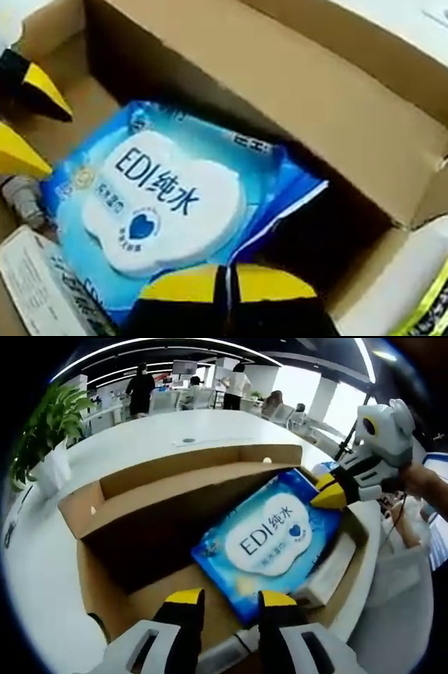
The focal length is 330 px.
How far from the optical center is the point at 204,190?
0.158 m

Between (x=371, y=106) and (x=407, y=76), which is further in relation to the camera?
(x=407, y=76)

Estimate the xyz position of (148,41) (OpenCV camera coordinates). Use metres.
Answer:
(-0.047, -0.078, 0.194)

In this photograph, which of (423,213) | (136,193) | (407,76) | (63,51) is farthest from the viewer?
(63,51)

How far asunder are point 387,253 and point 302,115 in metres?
0.075

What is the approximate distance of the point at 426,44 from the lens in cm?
28.0

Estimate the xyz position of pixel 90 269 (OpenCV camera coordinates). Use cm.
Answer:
(-7.0, 5.6, 16.2)

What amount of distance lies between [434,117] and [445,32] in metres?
0.155

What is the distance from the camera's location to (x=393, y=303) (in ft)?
0.575

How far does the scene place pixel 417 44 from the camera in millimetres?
281

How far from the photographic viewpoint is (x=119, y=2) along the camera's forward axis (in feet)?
0.703

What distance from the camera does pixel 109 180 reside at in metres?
0.195

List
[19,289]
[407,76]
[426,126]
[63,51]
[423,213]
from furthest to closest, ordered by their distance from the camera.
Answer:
[63,51], [407,76], [426,126], [19,289], [423,213]

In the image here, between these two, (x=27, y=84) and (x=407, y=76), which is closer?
(x=27, y=84)

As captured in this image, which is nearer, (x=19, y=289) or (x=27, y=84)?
(x=19, y=289)

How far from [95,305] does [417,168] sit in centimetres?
18.2

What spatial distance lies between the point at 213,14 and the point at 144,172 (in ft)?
0.490

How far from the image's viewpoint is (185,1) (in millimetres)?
264

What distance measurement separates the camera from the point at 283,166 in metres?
0.142

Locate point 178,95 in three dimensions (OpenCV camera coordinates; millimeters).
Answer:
(-28, -45, 201)

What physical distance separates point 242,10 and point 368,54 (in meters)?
0.128

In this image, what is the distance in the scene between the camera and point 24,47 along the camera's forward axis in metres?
0.234

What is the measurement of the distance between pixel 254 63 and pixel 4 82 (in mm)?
172
